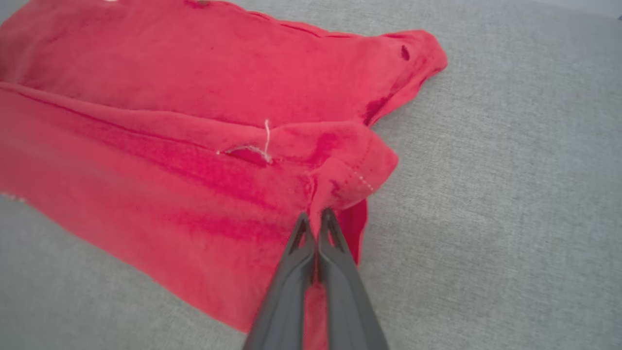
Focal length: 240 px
(1) Estimate how far from the lens pixel <255, 126> is. (in mm) No need to be exact.
Solution: 167 millimetres.
(2) Need depth of pixel <177, 238> from the camera. (in mm) No need to be exact.
Solution: 150 millimetres.
(3) So how far away from us is pixel <47, 65> in this picture (mm)? No need to be exact.
Solution: 202 millimetres.
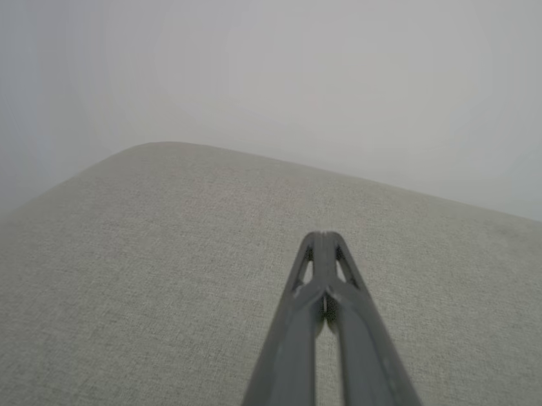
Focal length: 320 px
(4) Estimate how far from the lens pixel <368, 202> is. (in mm) No need to be exact.
Solution: 408 millimetres.
(5) Need depth of pixel <532, 185> from the camera. (in mm) No need to be exact.
Solution: 583 millimetres.
(6) So how far away from us is pixel <40, 131> in this picture (mm)? No need to be exact.
Solution: 771 millimetres.
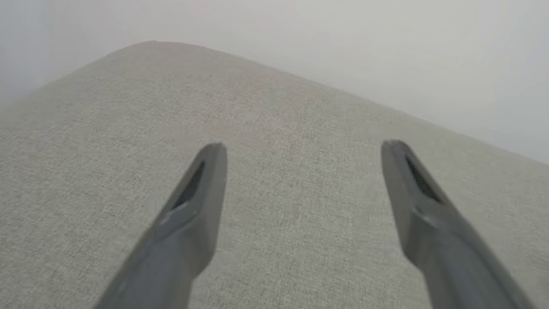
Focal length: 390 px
(7) Estimate how far from the lens pixel <28, 62> is. (in mm) No need to be exact.
Solution: 783 millimetres.
(8) Need depth of pixel <37, 295> from the camera. (in mm) No need to be exact.
Solution: 226 millimetres.
(9) So how far away from us is pixel <418, 1> in this picture (mm)? No need to be exact.
Solution: 552 millimetres.
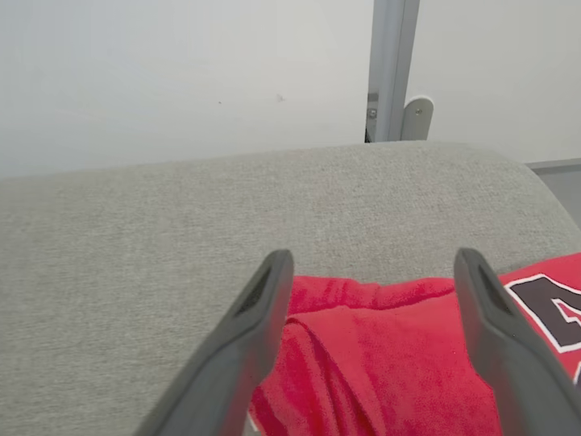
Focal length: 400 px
(10) Estimate how far from the lens pixel <398, 423> is. (in mm) No need to be exact.
Solution: 167 millimetres.
(11) Need depth of pixel <134, 346> from the camera. (in mm) No need to be exact.
Solution: 249 millimetres.
(12) So how far away from us is pixel <474, 54> in this picture (mm)? No need to be exact.
Solution: 497 millimetres.
